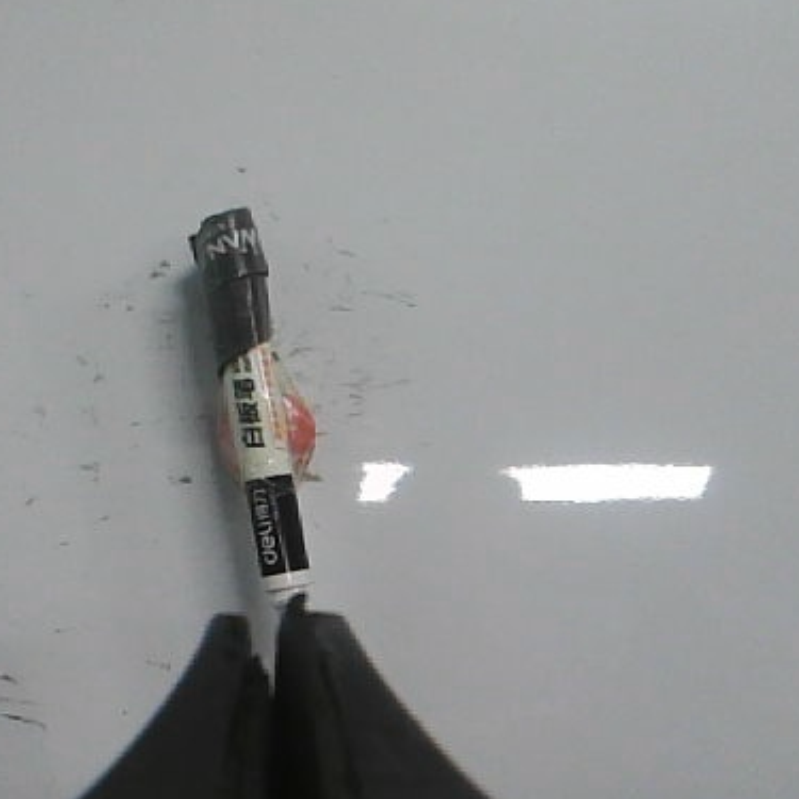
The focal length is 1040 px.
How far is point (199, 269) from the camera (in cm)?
31.0
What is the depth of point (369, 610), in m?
0.319
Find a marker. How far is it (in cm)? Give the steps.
Position in the image: (226, 248)
Edge pixels: (223, 213), (298, 592)
Size in the image = √((298 − 223)² + (592 − 213)²) = 386 px
True size ≈ 11.1 cm
Distance from the camera = focal length × true size ÷ size in the image = 1040 × 11.1 ÷ 386 = 29.9 cm
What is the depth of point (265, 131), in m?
0.336
